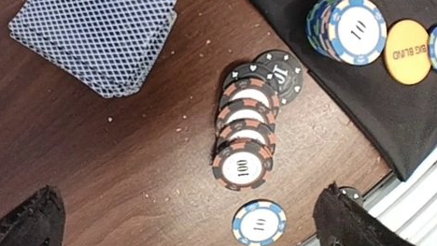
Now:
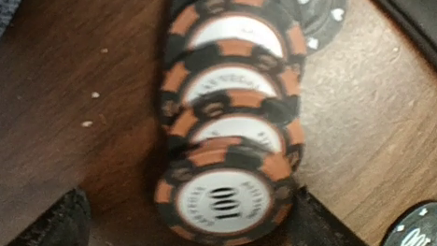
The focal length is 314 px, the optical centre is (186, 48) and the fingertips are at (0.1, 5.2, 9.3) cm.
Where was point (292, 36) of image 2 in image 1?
[274, 98]
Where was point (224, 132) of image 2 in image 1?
[242, 136]
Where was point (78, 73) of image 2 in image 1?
[177, 106]
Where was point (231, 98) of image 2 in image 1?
[246, 122]
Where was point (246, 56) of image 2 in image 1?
[254, 106]
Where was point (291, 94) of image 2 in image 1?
[272, 122]
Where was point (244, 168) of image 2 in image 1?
[252, 151]
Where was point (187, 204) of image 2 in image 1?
[226, 167]
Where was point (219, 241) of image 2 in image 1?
[238, 188]
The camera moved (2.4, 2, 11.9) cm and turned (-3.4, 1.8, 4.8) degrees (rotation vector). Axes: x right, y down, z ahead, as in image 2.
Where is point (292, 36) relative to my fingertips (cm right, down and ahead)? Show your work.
Match in image 1: (274, 98)
Lens distortion: too large to triangulate
Estimated depth ≈ 8.3 cm
Right of the camera = (x − centre x) × depth / focal length = (292 − 186) × 8.3 / 314 = 2.8 cm
Down from the camera = (y − centre y) × depth / focal length = (36 − 48) × 8.3 / 314 = -0.3 cm
Offset = (right, down, depth) − fingertips = (2.8, -0.3, 8.3) − (0.1, 5.2, 9.3) = (2.7, -5.5, -1.0) cm
Between the fingers? no
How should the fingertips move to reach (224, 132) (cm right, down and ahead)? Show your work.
Match in image 1: (242, 136)
Lens distortion: too large to triangulate
Estimated depth ≈ 7.8 cm
Right of the camera = (x − centre x) × depth / focal length = (224 − 186) × 7.8 / 314 = 0.9 cm
Down from the camera = (y − centre y) × depth / focal length = (132 − 48) × 7.8 / 314 = 2.1 cm
Offset = (right, down, depth) − fingertips = (0.9, 2.1, 7.8) − (0.1, 5.2, 9.3) = (0.8, -3.1, -1.5) cm
Between the fingers? no
